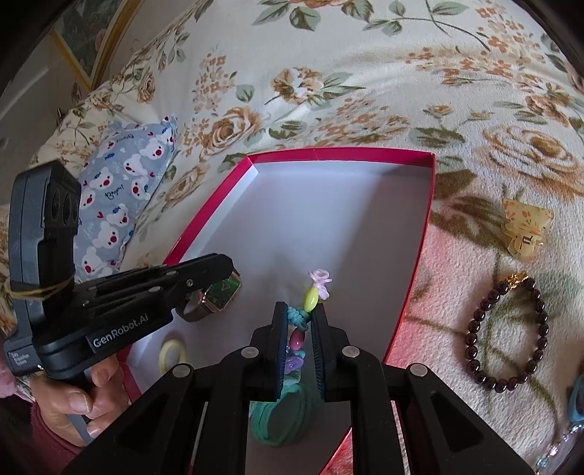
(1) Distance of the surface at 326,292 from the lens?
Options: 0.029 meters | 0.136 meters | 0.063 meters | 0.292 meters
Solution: 0.136 meters
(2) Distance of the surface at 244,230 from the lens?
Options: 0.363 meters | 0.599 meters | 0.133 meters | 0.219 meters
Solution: 0.219 meters
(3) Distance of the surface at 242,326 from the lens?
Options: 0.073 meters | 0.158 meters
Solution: 0.158 meters
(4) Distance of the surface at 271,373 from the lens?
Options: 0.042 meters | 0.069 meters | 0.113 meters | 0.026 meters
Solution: 0.069 meters
